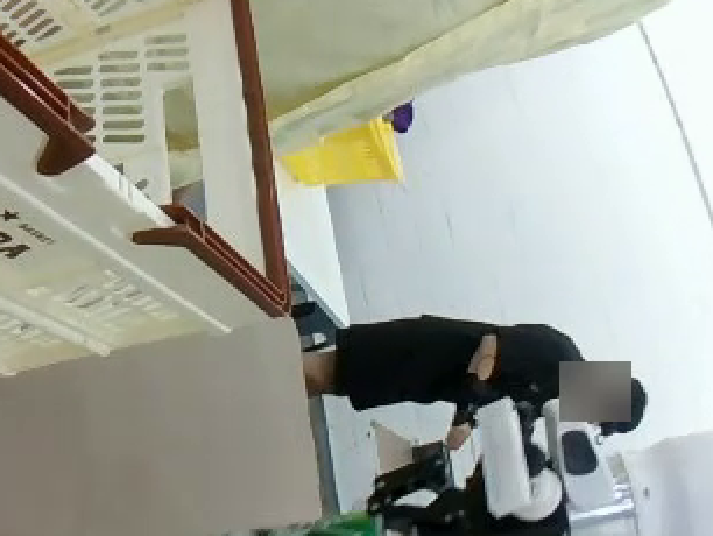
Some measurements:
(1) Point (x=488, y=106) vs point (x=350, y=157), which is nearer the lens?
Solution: Point (x=350, y=157)
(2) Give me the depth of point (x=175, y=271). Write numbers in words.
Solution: Thirty-nine centimetres
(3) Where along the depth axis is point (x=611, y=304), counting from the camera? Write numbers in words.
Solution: Four hundred fifty-eight centimetres
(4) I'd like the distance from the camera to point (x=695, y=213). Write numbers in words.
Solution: Four hundred fifty-six centimetres
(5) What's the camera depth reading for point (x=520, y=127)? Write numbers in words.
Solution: Four hundred ninety-six centimetres
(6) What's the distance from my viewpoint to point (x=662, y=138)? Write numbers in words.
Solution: Four hundred seventy-one centimetres
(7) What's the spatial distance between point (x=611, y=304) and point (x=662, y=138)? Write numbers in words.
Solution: One hundred three centimetres
